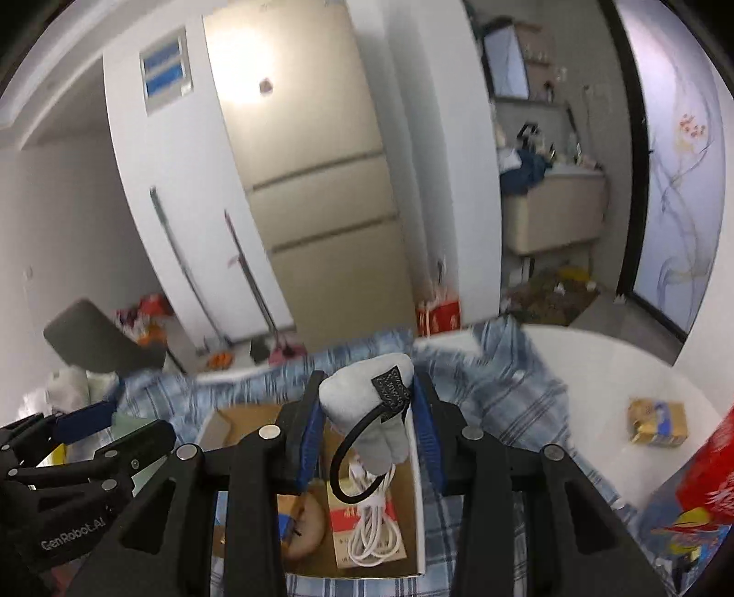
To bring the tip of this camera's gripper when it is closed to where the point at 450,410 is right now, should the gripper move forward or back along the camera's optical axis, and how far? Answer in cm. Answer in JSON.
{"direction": "back", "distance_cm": 3.7}

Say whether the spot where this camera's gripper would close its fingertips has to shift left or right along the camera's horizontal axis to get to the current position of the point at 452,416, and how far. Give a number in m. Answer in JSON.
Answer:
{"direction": "right", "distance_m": 0.029}

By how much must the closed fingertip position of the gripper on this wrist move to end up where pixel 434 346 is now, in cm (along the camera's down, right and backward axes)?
(1.8, 9.3, -24.9)

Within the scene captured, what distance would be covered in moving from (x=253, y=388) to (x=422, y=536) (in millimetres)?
297

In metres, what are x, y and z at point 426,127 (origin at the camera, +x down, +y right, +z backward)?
(-0.799, 0.272, -1.060)

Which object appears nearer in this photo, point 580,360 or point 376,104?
point 580,360

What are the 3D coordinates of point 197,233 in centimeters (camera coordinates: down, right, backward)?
(-42.2, -97.2, -138.5)

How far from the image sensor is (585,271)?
163.8cm

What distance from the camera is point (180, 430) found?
30.4 cm

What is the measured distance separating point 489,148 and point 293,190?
2.679ft

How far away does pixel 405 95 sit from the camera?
1.13 meters

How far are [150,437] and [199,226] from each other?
1.61 meters

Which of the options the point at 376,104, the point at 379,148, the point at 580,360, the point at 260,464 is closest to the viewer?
the point at 260,464

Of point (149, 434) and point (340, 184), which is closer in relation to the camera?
point (149, 434)

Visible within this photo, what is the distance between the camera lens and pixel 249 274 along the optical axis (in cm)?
124.1

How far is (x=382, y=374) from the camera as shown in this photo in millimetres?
110

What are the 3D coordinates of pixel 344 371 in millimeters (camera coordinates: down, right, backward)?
(26, -9, -113)

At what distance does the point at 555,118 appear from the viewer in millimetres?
1226

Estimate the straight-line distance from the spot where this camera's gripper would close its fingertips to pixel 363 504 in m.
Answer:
0.13

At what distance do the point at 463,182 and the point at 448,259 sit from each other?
42.1cm

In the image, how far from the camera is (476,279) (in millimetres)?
1297

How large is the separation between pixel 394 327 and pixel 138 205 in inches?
65.41

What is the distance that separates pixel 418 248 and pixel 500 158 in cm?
75.9

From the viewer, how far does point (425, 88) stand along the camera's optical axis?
0.91m

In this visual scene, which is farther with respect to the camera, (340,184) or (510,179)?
(510,179)

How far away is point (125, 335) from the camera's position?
2.780 ft

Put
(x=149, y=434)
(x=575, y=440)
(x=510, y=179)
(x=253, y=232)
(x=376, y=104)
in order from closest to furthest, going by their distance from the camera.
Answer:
1. (x=149, y=434)
2. (x=575, y=440)
3. (x=510, y=179)
4. (x=376, y=104)
5. (x=253, y=232)
